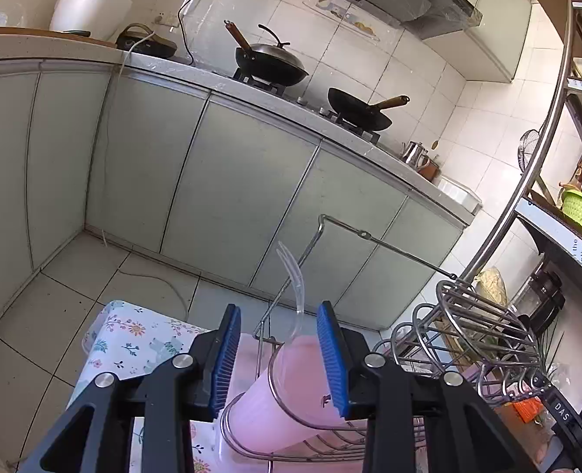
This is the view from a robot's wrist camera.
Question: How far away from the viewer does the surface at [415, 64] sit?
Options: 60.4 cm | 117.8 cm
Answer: 117.8 cm

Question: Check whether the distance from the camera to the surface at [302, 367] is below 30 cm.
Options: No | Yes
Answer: Yes

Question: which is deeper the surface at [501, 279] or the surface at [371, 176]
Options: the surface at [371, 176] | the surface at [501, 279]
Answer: the surface at [371, 176]

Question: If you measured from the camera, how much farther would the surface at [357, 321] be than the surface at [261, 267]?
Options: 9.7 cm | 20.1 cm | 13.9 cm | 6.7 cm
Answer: 20.1 cm

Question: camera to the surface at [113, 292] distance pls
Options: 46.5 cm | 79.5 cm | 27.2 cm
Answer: 79.5 cm

